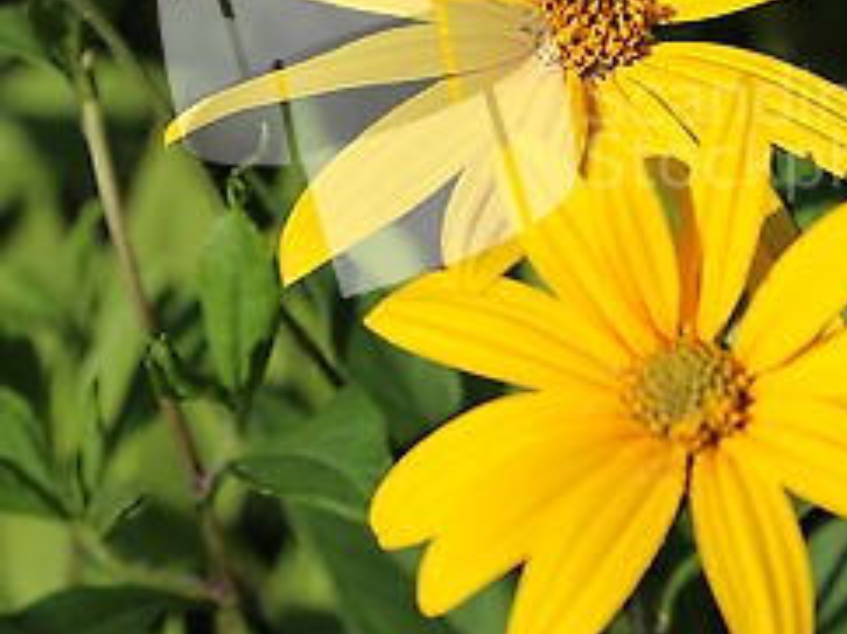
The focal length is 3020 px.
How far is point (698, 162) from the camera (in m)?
0.26
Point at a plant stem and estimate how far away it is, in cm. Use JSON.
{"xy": [148, 309], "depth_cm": 30.0}
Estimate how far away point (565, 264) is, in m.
0.26
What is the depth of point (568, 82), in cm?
27.9
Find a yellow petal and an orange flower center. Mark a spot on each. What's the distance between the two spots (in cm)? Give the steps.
Yellow petal: at (365, 68), depth ≈ 27.4 cm
Orange flower center: at (600, 12), depth ≈ 28.5 cm
Difference in the image plane ≈ 2.2 cm
Depth difference = 28.5 − 27.4 = 1.1 cm
Distance = √(difference in the image plane² + depth difference²) = √(2.2² + 1.1²) = 2.5 cm
